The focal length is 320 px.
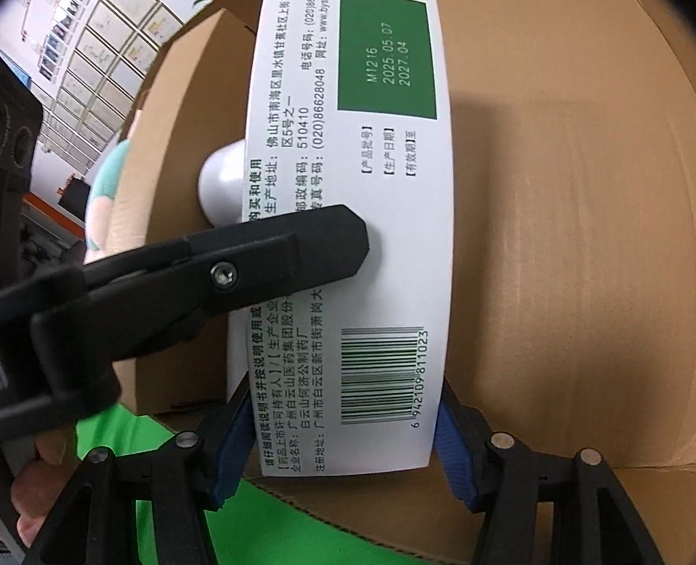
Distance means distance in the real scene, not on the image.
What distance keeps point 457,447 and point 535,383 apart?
0.085m

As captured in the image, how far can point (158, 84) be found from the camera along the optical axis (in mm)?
188

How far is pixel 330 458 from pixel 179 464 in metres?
0.055

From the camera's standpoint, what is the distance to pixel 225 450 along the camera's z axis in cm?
7.2

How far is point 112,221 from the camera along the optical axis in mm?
167

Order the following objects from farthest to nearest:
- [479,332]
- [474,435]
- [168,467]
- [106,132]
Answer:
[106,132]
[479,332]
[474,435]
[168,467]

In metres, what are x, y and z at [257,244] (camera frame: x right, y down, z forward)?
(-0.021, -0.009, 0.073)

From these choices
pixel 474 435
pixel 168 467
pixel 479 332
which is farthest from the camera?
pixel 479 332

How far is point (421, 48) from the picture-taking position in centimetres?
8.8

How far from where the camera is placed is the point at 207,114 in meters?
0.187

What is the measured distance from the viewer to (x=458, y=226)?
0.577 feet

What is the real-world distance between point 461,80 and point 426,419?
216 mm

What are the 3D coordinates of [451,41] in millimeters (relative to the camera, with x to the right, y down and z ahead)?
(83, -194, 193)

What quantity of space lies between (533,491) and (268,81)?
5.31 inches

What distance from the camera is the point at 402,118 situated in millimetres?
90

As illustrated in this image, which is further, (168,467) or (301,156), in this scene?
(301,156)

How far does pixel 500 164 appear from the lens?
6.61 inches

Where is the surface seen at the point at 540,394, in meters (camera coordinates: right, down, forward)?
(0.098, 0.056, 0.134)

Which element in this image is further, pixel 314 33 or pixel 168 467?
pixel 314 33

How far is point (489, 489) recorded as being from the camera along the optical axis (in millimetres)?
61

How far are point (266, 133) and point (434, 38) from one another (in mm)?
71

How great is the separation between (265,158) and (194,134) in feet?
0.450

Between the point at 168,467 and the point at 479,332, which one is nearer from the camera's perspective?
the point at 168,467
